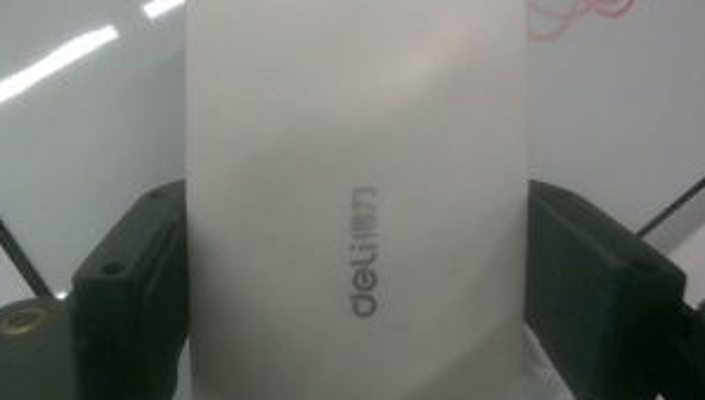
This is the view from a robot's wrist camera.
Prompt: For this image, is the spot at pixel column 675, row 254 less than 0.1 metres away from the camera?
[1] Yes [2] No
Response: 2

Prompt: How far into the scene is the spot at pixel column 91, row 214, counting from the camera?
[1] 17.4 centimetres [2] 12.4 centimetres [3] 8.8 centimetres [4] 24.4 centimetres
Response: 2

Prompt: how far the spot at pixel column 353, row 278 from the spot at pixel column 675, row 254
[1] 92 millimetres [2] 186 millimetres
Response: 2

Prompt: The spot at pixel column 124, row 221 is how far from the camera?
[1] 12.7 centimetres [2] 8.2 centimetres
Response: 2

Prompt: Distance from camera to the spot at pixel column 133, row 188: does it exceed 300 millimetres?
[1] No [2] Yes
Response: 1

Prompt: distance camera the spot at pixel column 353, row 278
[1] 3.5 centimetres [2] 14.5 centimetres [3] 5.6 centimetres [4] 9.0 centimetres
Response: 4

